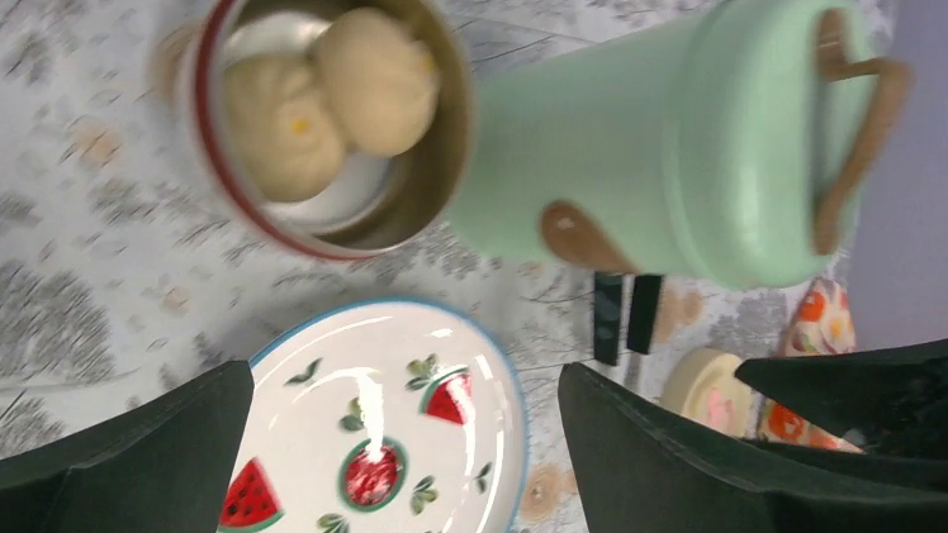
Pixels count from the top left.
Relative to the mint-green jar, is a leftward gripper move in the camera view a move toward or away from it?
Away from.
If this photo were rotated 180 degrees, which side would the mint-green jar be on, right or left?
Left.
